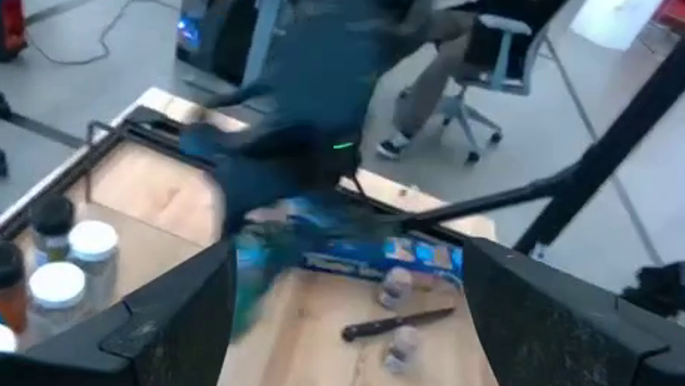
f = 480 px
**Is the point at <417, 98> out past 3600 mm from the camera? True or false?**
false

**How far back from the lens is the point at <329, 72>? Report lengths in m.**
0.270 m

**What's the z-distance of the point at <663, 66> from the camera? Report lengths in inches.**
24.4 in

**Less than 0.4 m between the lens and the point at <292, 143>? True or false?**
true

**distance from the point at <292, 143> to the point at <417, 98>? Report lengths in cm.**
231.1 cm

